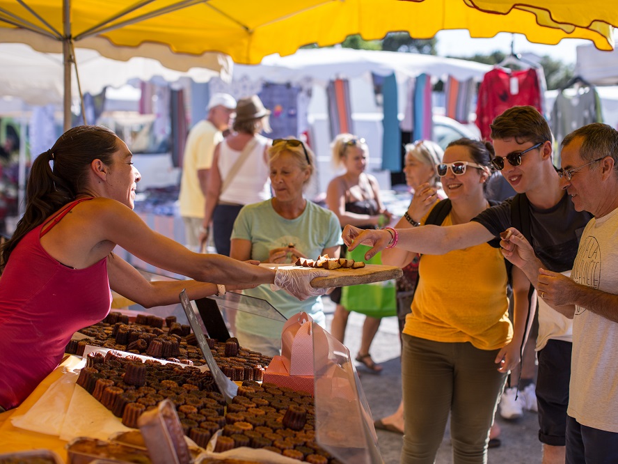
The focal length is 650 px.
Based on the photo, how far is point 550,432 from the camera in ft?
9.28

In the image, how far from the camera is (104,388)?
1968 mm

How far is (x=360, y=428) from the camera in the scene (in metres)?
1.82

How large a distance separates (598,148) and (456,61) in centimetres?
680

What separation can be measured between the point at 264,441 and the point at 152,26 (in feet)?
12.6

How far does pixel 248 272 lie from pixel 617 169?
1.30 metres

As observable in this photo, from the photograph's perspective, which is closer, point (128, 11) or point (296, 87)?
point (128, 11)

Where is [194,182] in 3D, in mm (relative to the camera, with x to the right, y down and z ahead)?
(-1223, -532, 6982)

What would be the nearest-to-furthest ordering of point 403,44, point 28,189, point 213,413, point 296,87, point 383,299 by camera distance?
1. point 213,413
2. point 28,189
3. point 383,299
4. point 296,87
5. point 403,44

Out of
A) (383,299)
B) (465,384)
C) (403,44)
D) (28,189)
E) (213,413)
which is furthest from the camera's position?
(403,44)

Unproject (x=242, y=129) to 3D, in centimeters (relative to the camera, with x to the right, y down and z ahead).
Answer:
(-57, -88, 561)

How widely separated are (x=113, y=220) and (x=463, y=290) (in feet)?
5.05

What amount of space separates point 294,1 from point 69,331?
2734 millimetres

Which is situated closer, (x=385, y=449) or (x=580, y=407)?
(x=580, y=407)

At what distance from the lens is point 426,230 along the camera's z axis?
271 centimetres

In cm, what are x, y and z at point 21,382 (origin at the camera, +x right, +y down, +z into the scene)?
(-89, 46, 202)

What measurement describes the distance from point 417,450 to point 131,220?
164 cm

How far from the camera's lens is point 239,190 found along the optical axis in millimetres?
5653

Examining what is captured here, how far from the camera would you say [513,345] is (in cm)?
275

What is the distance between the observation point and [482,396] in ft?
9.16

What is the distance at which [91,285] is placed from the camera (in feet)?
6.82

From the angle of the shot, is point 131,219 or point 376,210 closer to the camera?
point 131,219

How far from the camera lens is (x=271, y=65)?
313 inches
